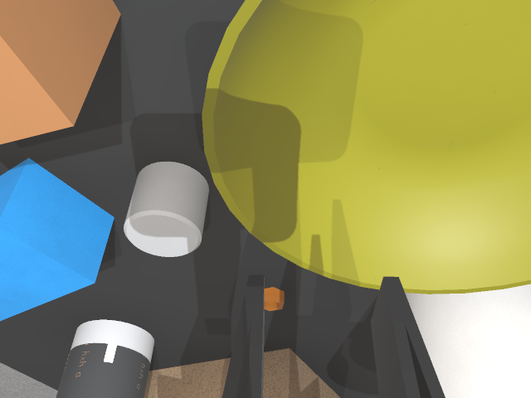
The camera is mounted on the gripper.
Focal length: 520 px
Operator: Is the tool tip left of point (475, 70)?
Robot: Yes.
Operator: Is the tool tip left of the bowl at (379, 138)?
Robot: Yes.
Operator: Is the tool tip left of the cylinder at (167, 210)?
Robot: No.
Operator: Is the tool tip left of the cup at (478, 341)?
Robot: Yes.
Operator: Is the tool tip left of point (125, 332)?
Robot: No.
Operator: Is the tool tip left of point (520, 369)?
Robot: Yes.
